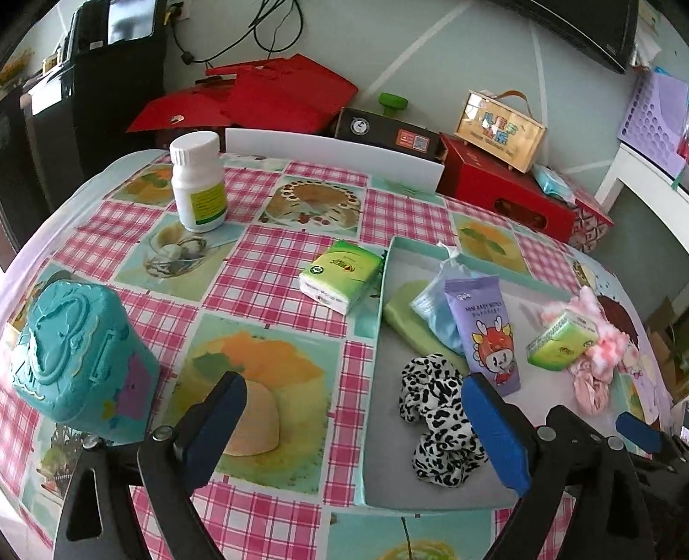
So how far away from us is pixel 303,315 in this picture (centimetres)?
Around 22.3 centimetres
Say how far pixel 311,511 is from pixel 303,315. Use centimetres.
Around 14.7 centimetres
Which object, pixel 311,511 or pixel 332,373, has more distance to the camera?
Pixel 332,373
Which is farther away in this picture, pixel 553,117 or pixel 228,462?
Pixel 553,117
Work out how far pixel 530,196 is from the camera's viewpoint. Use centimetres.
Around 48.1 centimetres
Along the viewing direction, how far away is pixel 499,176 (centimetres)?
Around 47.7 centimetres
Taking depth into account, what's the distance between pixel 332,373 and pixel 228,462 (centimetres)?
Around 9.6 centimetres
